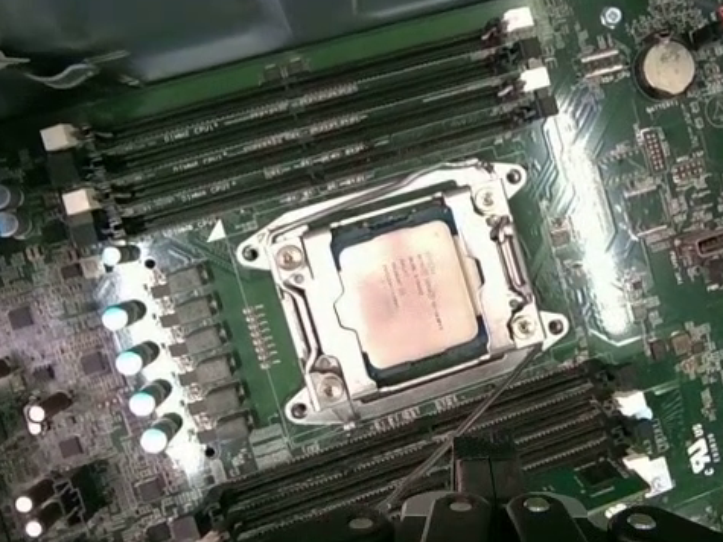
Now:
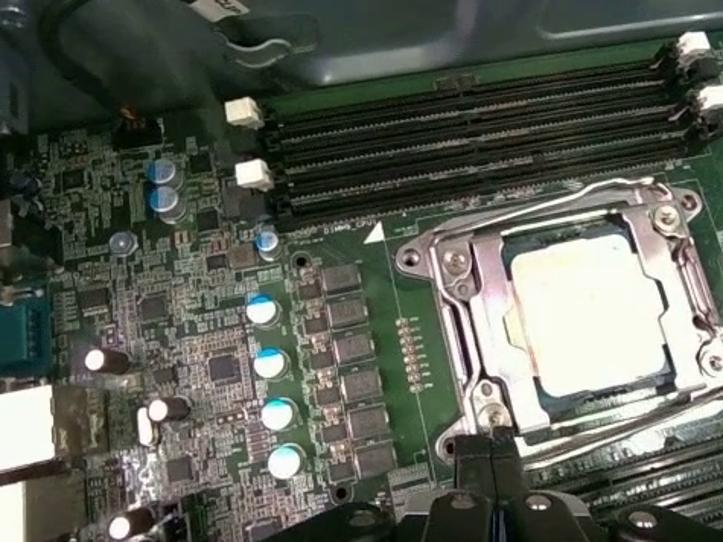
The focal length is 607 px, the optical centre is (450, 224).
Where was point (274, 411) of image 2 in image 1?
[138, 401]
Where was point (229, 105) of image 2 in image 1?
[44, 133]
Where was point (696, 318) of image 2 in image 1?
[510, 290]
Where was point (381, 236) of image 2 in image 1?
[222, 234]
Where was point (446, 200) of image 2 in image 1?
[281, 193]
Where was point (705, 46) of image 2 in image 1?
[528, 22]
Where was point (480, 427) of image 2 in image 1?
[319, 395]
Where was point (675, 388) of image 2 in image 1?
[487, 351]
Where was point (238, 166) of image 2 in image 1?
[65, 196]
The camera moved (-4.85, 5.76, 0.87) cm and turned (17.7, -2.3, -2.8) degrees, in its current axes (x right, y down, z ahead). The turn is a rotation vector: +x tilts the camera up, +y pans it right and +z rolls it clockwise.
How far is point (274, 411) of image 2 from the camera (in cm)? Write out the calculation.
Match in image 1: (138, 401)
Lens distortion: small
With the camera's turn undone = (138, 401) rotated by (-17.7, 2.3, 2.8) degrees = (110, 607)
Disparity in y = 607 - 411 = 196 px
Pixels from centre = 607 - 224 = 383 px
Depth = (focal length × move down - pixels from centre × move ahead) / disparity = (607 × 5.76 - 383 × 0.87) / 196 = (3496.32 - 333.21) / 196 = 3163.11 / 196 = 16.1 cm
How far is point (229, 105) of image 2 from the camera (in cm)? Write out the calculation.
Match in image 1: (44, 133)
Lens distortion: small
With the camera's turn undone = (44, 133) rotated by (-17.7, 2.3, 2.8) degrees = (80, 303)
Disparity in y = 303 - 105 = 198 px
Pixels from centre = 303 - 224 = 79 px
Depth = (focal length × move down - pixels from centre × move ahead) / disparity = (607 × 5.76 - 79 × 0.87) / 198 = (3496.32 - 68.73) / 198 = 3427.59 / 198 = 17.3 cm
